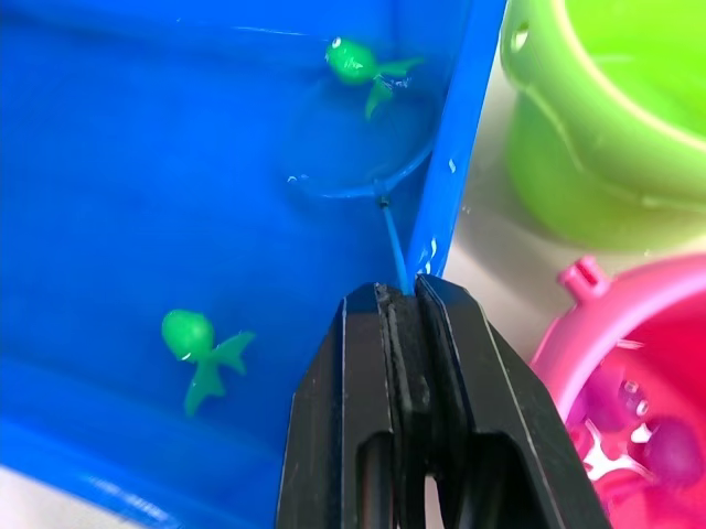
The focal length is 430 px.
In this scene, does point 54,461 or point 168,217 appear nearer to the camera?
point 54,461

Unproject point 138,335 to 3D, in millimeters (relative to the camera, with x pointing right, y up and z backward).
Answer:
(-87, -30, -176)

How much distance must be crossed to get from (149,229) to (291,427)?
166 millimetres

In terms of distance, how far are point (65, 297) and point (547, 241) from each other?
21.5 centimetres

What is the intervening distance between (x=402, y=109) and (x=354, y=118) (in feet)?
0.07

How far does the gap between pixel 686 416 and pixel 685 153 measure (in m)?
0.10

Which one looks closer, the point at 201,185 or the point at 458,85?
the point at 458,85

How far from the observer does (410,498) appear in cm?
6.2

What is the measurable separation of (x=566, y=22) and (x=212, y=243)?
15.3 cm

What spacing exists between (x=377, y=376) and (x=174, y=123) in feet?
0.63

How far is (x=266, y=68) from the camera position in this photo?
0.687ft

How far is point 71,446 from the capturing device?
96 mm

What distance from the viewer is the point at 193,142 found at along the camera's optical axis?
0.20 meters

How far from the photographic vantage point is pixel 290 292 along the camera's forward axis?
0.17m

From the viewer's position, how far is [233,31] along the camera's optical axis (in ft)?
0.73

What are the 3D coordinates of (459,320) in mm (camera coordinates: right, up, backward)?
(17, -9, -69)

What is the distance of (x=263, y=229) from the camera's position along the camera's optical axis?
188 mm

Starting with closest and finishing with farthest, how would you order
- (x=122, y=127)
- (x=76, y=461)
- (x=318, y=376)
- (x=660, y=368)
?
(x=318, y=376) < (x=76, y=461) < (x=660, y=368) < (x=122, y=127)

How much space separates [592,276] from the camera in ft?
0.39

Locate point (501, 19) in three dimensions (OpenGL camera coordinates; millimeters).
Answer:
(44, 72, -127)

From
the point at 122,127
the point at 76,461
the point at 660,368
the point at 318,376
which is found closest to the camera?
the point at 318,376

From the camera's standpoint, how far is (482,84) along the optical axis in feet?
0.39

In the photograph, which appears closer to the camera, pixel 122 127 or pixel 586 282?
pixel 586 282
